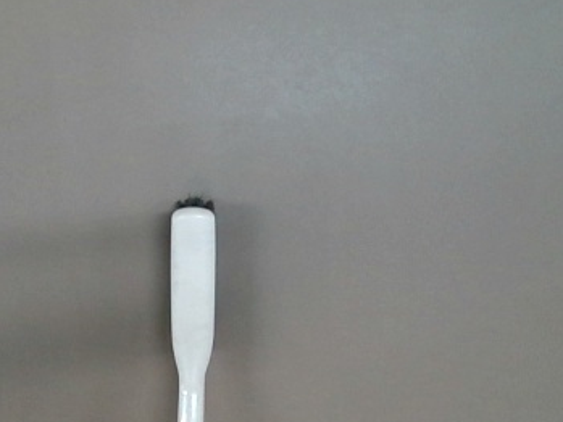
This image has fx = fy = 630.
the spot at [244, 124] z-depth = 572 millimeters.
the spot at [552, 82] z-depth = 597 millimeters.
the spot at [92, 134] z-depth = 558 millimeters.
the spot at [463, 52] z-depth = 584 millimeters.
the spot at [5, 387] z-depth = 581 millimeters.
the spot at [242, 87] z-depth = 567 millimeters.
